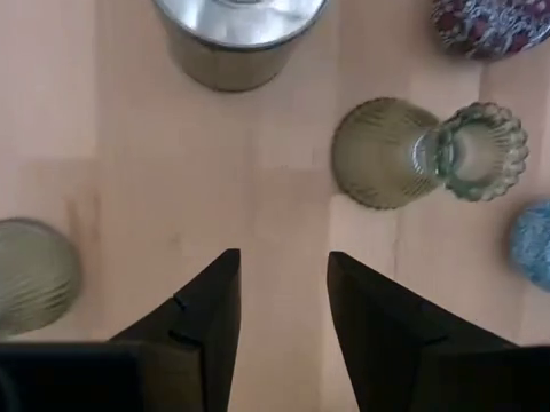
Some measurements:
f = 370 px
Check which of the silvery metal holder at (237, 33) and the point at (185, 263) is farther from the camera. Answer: point at (185, 263)
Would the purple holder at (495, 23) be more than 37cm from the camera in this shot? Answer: no
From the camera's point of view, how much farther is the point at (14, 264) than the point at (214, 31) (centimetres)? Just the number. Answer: 5.2
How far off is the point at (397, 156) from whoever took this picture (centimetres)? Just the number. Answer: 19.2
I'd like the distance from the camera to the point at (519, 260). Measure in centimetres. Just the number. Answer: 24.0
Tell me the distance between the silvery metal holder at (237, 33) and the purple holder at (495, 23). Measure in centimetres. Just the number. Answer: 14.5
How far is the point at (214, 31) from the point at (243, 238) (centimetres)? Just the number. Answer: 12.8
